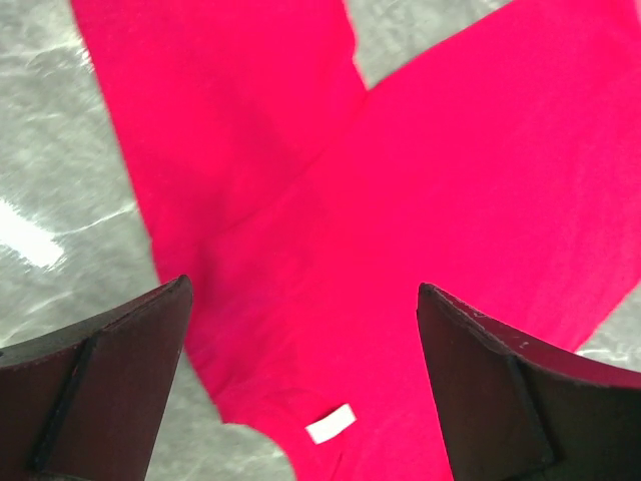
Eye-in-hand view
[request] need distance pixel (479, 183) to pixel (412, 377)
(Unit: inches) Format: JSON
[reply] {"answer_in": 8.4}
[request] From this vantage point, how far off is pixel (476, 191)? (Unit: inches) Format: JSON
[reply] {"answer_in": 15.9}
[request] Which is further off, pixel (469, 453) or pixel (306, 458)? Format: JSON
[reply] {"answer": "pixel (306, 458)"}
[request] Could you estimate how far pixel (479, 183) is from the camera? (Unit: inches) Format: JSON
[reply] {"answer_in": 15.9}
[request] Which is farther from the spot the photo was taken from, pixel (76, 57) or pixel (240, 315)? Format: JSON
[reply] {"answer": "pixel (240, 315)"}
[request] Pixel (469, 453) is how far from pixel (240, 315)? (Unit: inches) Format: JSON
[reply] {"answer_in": 9.3}
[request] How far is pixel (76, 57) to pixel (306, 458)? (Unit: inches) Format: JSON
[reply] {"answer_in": 14.4}
